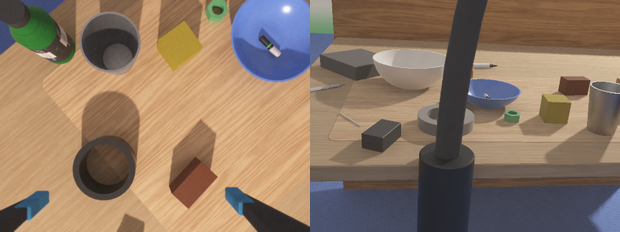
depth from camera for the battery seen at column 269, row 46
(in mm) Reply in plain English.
Relative to the camera, the battery seen at column 269, row 46 sits at a depth of 407 millimetres.
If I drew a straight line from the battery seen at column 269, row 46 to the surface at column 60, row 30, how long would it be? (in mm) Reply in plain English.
A straight line from the battery seen at column 269, row 46 to the surface at column 60, row 30 would be 338 millimetres long.
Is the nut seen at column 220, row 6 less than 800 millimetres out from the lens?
yes
